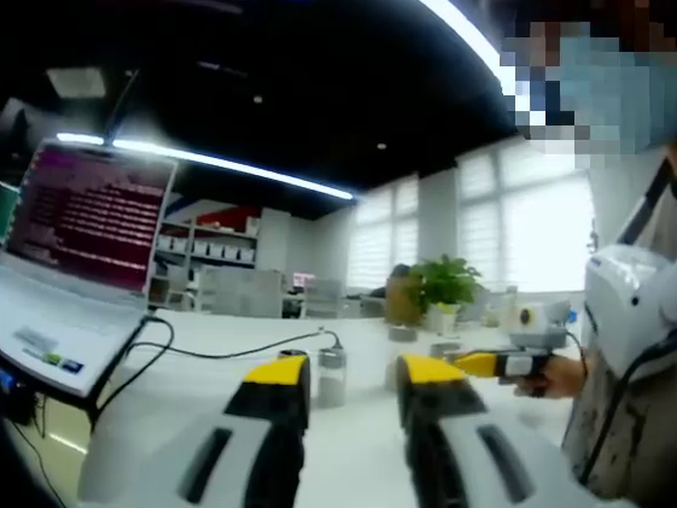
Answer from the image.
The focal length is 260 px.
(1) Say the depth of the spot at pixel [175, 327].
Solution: About 657 mm.
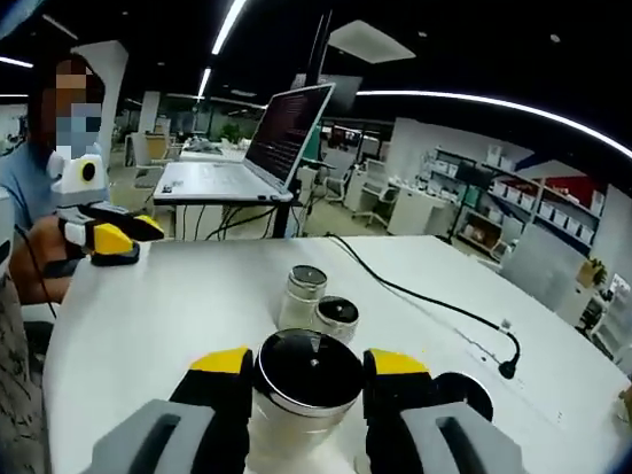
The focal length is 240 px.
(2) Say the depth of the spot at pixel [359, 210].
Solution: About 3886 mm.
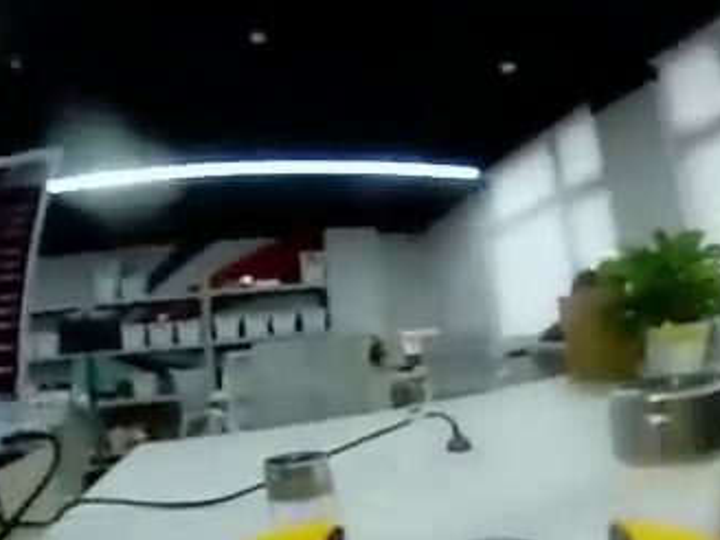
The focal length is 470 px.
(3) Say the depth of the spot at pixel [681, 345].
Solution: About 772 mm.
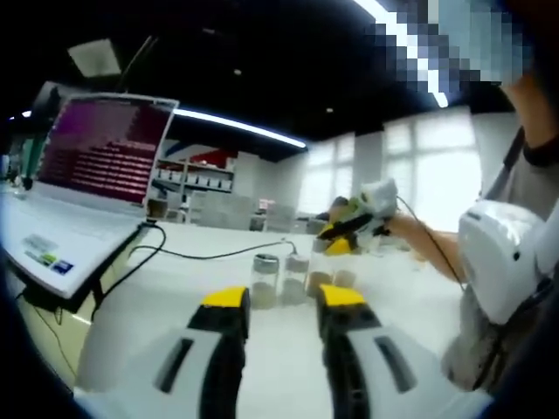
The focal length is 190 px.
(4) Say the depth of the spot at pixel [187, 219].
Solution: About 2197 mm.
